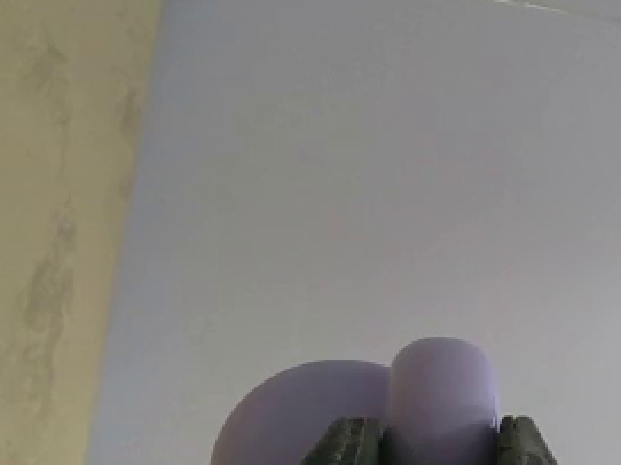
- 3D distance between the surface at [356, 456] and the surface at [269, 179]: 67.5 cm
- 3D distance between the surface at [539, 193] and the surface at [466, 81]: 12.1 cm
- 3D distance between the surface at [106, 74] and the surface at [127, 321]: 21.3 cm
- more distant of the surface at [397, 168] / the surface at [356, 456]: The surface at [397, 168]
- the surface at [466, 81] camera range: 80.3 cm
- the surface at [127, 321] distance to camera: 77.2 cm
